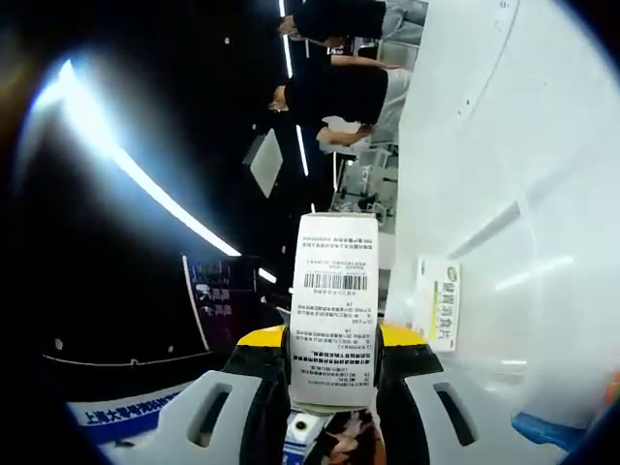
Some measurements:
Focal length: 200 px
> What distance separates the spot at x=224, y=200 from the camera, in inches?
It's about 105.4 in away.
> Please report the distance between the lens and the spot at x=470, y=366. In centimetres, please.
Its depth is about 14.9 cm.
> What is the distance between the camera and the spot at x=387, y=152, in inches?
123.1 in or so.
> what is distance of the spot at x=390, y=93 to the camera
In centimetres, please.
Looks like 86.2 cm.
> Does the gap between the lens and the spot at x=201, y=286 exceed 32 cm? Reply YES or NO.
YES
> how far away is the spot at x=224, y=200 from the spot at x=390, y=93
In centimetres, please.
The distance is about 260.9 cm.
